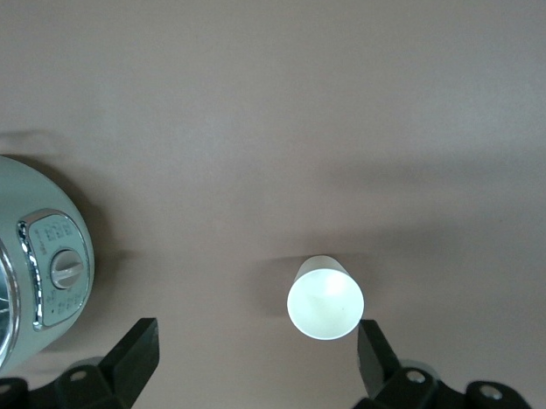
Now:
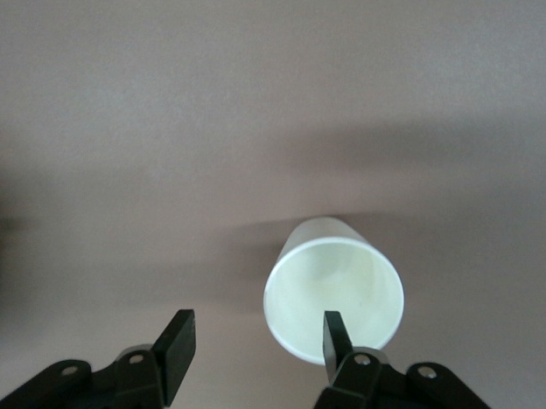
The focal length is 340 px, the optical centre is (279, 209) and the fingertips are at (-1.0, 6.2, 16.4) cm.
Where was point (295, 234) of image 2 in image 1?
[304, 265]
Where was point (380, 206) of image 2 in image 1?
[357, 249]
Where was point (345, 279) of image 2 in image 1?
[335, 294]
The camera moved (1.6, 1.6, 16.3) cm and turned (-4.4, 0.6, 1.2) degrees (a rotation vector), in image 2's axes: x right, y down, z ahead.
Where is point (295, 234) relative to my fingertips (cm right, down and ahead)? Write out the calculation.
Match in image 1: (304, 265)
Lens distortion: small
With the camera's turn undone = (304, 265) rotated by (4.4, -0.6, -1.2) degrees = (301, 238)
Parallax in x = 301 - 295 = 6 px, too small to triangulate
Estimated depth ~ 23.5 cm
Right of the camera = (x - centre x) * depth / focal length = (295 - 279) * 23.5 / 340 = 1.1 cm
Down from the camera = (y - centre y) * depth / focal length = (234 - 209) * 23.5 / 340 = 1.7 cm
From the fingertips = (right, down, depth) - fingertips = (1.1, 1.7, 23.5) - (-1.0, 6.2, 16.4) = (2.1, -4.5, 7.1) cm
If I closed now, would that point be between the fingertips? no
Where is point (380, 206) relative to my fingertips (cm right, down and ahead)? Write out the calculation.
Match in image 1: (357, 249)
Lens distortion: small
With the camera's turn undone = (357, 249) rotated by (4.4, -0.6, -1.2) degrees = (353, 221)
Parallax in x = 353 - 380 = -27 px
Pixels from centre = 353 - 279 = 74 px
Depth = (focal length * move right - pixels from centre * move ahead) / parallax = (340 * 1.6 - 74 * 16.3) / (-27) = (544 - 1206.2) / (-27) = -662.2 / (-27) = 24.5 cm
Right of the camera = (x - centre x) * depth / focal length = (380 - 279) * 24.5 / 340 = 7.3 cm
Down from the camera = (y - centre y) * depth / focal length = (206 - 209) * 24.5 / 340 = -0.2 cm
From the fingertips = (right, down, depth) - fingertips = (7.3, -0.2, 24.5) - (-1.0, 6.2, 16.4) = (8.3, -6.4, 8.1) cm
If I closed now, would that point be between the fingertips? no
